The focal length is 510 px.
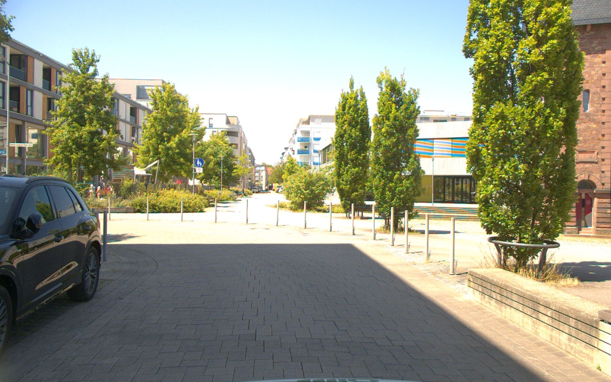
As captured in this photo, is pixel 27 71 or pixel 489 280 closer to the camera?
pixel 489 280

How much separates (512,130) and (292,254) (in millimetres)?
5380

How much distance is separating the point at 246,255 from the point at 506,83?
20.5ft

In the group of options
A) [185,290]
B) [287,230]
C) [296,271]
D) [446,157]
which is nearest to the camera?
[185,290]

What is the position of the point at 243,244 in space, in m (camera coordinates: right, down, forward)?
(-1.79, 1.45, 13.70)

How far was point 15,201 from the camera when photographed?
5.18 meters

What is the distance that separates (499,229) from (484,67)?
2.75 metres

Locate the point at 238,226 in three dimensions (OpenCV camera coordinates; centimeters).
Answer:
(-280, 143, 2000)

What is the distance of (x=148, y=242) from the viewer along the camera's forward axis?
1462 centimetres

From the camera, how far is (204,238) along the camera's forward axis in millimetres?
15628

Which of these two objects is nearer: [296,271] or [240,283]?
[240,283]

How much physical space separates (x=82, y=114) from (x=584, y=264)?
26911 mm

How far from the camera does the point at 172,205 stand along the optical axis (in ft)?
96.7

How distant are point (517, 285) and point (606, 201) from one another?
1149 inches

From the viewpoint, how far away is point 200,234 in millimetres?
16571

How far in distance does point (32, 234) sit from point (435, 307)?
4822 millimetres

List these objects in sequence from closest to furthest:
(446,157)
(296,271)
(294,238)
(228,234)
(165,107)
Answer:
1. (296,271)
2. (294,238)
3. (228,234)
4. (165,107)
5. (446,157)

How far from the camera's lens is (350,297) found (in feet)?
23.6

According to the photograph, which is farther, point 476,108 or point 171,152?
point 171,152

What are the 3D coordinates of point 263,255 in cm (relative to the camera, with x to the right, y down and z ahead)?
(-105, 144, 1149)

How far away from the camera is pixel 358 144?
2639 cm

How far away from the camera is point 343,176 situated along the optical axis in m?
26.2

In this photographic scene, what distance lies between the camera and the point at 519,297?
20.1ft
